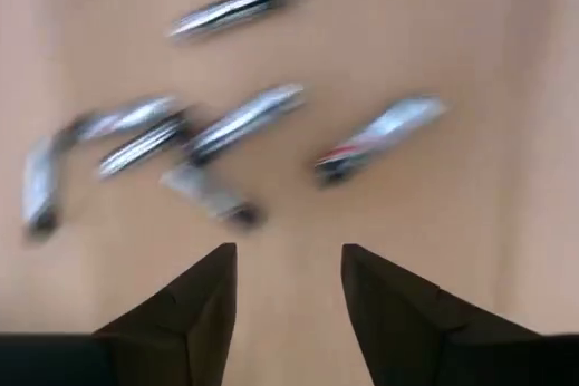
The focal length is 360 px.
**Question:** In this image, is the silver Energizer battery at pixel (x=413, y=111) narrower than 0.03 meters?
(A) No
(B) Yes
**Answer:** (B)

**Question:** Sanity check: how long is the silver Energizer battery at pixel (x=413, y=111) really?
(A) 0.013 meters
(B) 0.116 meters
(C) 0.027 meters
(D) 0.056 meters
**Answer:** (D)

